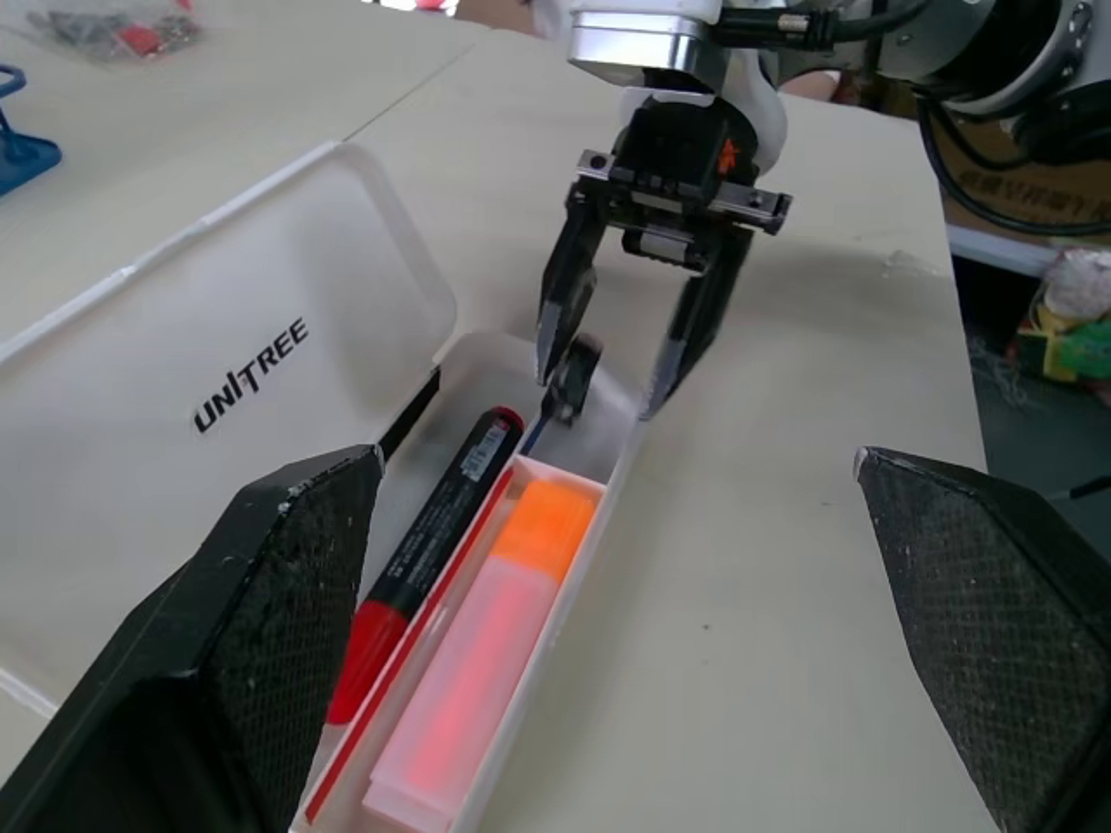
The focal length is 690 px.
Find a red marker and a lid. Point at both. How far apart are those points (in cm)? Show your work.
Red marker: at (434, 537), depth ≈ 22.6 cm
Lid: at (264, 342), depth ≈ 22.3 cm
Offset across the image ≈ 8.4 cm
Depth offset = 22.6 - 22.3 = 0.3 cm
Total distance = sqrt(offset across the image^2 + depth offset^2) = sqrt(8.4^2 + 0.3^2) = 8.4 cm
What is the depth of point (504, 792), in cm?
19.3
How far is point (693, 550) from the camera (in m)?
0.254
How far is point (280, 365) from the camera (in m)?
0.228
